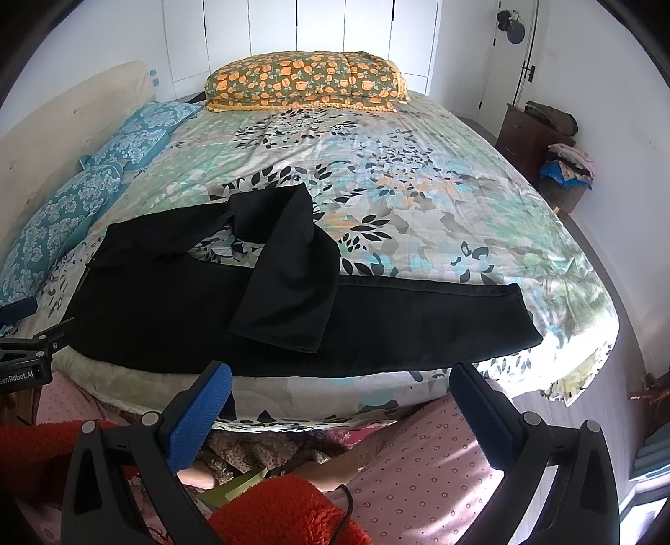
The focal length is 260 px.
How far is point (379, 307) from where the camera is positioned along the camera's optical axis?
1.190 ft

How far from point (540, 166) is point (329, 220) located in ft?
6.31

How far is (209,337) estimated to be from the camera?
0.33m

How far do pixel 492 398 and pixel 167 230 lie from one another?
600mm

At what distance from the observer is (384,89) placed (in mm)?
856

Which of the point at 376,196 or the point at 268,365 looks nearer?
the point at 268,365

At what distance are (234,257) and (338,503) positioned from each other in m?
0.42

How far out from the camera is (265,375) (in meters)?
0.30

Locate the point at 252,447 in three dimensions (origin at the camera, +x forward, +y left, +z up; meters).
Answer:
(0.606, 0.247, -0.456)

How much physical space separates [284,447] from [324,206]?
25.05 inches

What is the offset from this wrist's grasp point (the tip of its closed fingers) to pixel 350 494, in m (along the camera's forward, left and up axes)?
(0.081, -0.011, -0.182)

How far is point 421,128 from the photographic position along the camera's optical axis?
0.83m

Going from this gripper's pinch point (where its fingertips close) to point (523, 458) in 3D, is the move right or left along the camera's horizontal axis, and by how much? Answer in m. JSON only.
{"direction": "right", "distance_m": 0.051}

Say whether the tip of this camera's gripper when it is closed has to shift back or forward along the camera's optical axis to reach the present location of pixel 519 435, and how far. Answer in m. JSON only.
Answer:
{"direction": "back", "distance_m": 0.074}

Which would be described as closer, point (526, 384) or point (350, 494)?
point (350, 494)

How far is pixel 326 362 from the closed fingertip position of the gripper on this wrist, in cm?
19.1

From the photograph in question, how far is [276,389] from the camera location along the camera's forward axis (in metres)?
0.30

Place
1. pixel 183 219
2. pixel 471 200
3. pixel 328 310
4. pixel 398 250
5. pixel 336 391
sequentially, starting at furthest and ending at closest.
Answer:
pixel 471 200
pixel 183 219
pixel 398 250
pixel 328 310
pixel 336 391

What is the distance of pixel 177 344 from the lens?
1.060ft

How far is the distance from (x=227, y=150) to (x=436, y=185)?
2.216 ft

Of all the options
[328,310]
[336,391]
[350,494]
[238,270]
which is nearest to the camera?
[350,494]

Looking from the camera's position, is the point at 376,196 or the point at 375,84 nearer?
the point at 376,196

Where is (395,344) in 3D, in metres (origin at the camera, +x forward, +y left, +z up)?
(0.325, -0.074, -0.074)

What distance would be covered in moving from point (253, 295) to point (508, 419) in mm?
340

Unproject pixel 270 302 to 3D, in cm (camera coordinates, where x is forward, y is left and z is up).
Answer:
(35.2, 9.5, -1.9)

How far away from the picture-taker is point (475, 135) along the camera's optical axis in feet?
2.80

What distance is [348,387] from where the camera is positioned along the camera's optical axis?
0.30m
